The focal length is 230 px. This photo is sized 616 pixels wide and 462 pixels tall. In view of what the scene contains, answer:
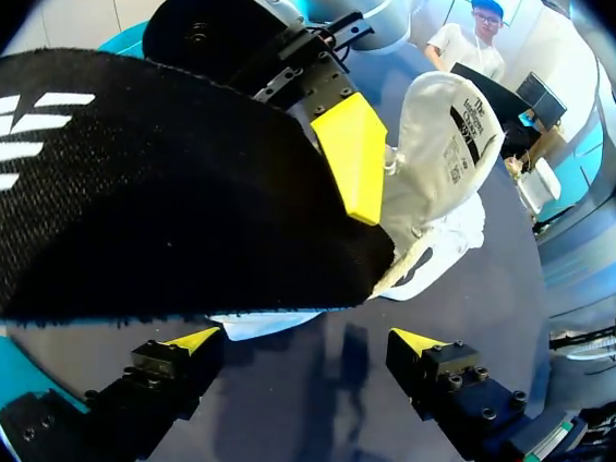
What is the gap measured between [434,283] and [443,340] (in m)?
0.060

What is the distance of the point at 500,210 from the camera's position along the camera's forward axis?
270 mm

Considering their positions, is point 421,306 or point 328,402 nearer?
point 328,402

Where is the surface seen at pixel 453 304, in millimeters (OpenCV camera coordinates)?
(154, 75, 200)

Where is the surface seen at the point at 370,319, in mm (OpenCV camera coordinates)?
(55, 78, 188)

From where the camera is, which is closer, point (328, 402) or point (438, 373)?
point (438, 373)

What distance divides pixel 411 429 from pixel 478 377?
0.167 m

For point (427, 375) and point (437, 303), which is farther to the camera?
point (437, 303)

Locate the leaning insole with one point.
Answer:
[146, 186]

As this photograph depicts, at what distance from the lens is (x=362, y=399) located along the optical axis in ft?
0.511

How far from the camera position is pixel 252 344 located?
0.554 feet

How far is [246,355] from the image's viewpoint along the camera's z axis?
0.164m

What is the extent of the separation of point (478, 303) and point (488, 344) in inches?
2.17

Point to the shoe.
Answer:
(439, 142)

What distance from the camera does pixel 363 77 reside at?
37.7cm

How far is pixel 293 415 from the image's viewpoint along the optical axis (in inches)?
5.71

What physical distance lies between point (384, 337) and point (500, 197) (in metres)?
0.315

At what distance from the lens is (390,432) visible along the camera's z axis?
0.461 feet

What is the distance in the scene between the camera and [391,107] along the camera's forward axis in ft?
1.106
